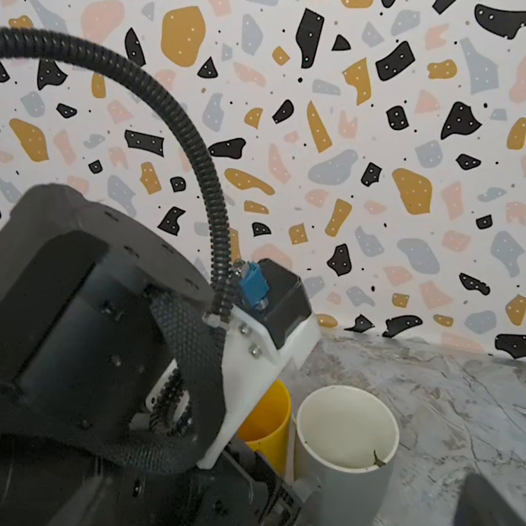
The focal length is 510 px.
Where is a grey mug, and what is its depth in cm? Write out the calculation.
Pixel: (344, 492)
Opposite edges: (298, 468), (395, 465)
Apparent span = √((395 − 298)² + (468 − 465)²) = 97 px
True span ≈ 7.2 cm
Distance = focal length × true span ÷ apparent span = 510 × 7.2 ÷ 97 = 37.9 cm
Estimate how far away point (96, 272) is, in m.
0.161
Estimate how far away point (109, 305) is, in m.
0.162
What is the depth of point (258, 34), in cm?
58.7
